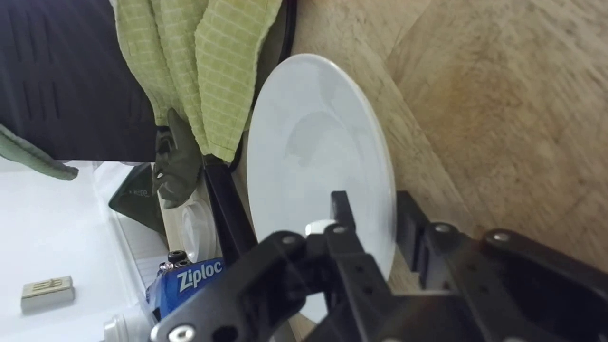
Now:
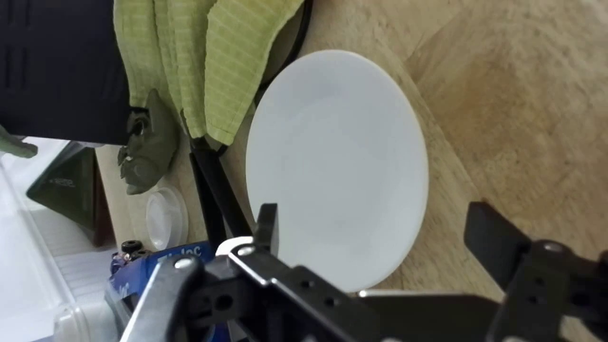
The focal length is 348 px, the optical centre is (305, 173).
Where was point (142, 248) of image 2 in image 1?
[186, 258]
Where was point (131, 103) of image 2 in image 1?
[156, 123]
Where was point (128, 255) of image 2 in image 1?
[172, 265]
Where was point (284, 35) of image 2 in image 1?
[271, 43]
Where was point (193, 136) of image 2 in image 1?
[203, 153]
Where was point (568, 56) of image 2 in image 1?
[573, 34]
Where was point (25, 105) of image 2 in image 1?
[62, 133]
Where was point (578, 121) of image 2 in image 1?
[593, 125]
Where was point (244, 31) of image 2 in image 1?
[230, 43]
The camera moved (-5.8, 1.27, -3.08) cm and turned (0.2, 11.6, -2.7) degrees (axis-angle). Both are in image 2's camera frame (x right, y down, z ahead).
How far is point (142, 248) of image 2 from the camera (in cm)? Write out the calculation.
In image 1: (186, 258)
Lens distortion: small
Corrected for the turn = (186, 258) rotated by (-0.2, -11.6, 2.7) degrees = (96, 260)
Parallax in x = 96 - 142 = -46 px
Pixels from centre = 96 - 305 = -209 px
Depth = (focal length * move right - pixels from centre * move ahead) / parallax = (348 * (-5.8) - (-209) * (-3.08)) / (-46) = (-2018.4 - 643.72) / (-46) = -2662.12 / (-46) = 57.9 cm
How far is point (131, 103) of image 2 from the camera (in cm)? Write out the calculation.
In image 1: (156, 123)
Lens distortion: small
Corrected for the turn = (156, 123) rotated by (-0.2, -11.6, 2.7) degrees = (66, 109)
Parallax in x = 66 - 131 = -65 px
Pixels from centre = 66 - 305 = -239 px
Depth = (focal length * move right - pixels from centre * move ahead) / parallax = (348 * (-5.8) - (-239) * (-3.08)) / (-65) = (-2018.4 - 736.12) / (-65) = -2754.52 / (-65) = 42.4 cm
